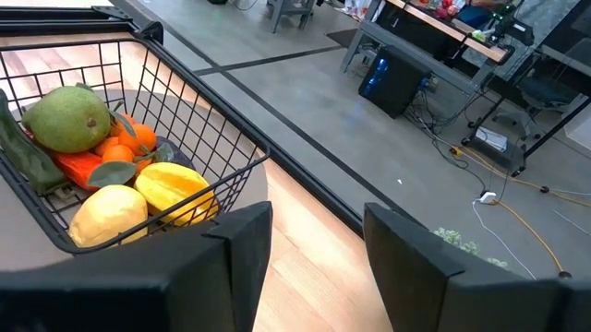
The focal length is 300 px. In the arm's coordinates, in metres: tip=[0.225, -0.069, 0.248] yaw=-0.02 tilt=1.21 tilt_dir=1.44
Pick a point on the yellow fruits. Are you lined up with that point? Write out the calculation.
Yellow fruits: pixel (175, 188)
Where the gripper would land if lowered straight down: below the picture
Error right in the picture ≈ -0.096 m
Error up in the picture ≈ 0.169 m
Picture right, in the arm's axes = (cos(yaw), sin(yaw)) = (cos(-0.02), sin(-0.02)) = (1.000, -0.020)
Picture up, in the arm's axes = (-sin(yaw), cos(yaw)) = (0.020, 1.000)
Move = error right × picture right + error up × picture up = -0.096 × (1.000, -0.020) + 0.169 × (0.020, 1.000) = (-0.093, 0.171) m
New position = tip + move = (0.225, -0.069) + (-0.093, 0.171) = (0.132, 0.102) m
Length of the move = √((-0.093)² + 0.171²) = 0.195 m
Lined up (within 0.02 m)? 0.195 ≥ 0.02, so no
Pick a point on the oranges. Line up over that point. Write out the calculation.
Oranges: pixel (129, 138)
Where the gripper would land if lowered straight down: below the picture
Error right in the picture ≈ -0.166 m
Error up in the picture ≈ 0.223 m
Picture right, in the arm's axes = (cos(yaw), sin(yaw)) = (cos(-0.02), sin(-0.02)) = (1.000, -0.020)
Picture up, in the arm's axes = (-sin(yaw), cos(yaw)) = (0.020, 1.000)
Move = error right × picture right + error up × picture up = -0.166 × (1.000, -0.020) + 0.223 × (0.020, 1.000) = (-0.162, 0.226) m
New position = tip + move = (0.225, -0.069) + (-0.162, 0.226) = (0.063, 0.157) m
Length of the move = √((-0.162)² + 0.226²) = 0.278 m
Lined up already (within 0.02 m)? 0.278 ≥ 0.02, so no
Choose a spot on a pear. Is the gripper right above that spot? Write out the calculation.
Pear: pixel (67, 117)
Where the gripper would land if lowered straight down: below the picture
Error right in the picture ≈ -0.227 m
Error up in the picture ≈ 0.214 m
Picture right, in the arm's axes = (cos(yaw), sin(yaw)) = (cos(-0.02), sin(-0.02)) = (1.000, -0.020)
Picture up, in the arm's axes = (-sin(yaw), cos(yaw)) = (0.020, 1.000)
Move = error right × picture right + error up × picture up = -0.227 × (1.000, -0.020) + 0.214 × (0.020, 1.000) = (-0.223, 0.219) m
New position = tip + move = (0.225, -0.069) + (-0.223, 0.219) = (0.002, 0.150) m
Length of the move = √((-0.223)² + 0.219²) = 0.313 m
Lined up (within 0.02 m)? 0.313 ≥ 0.02, so no
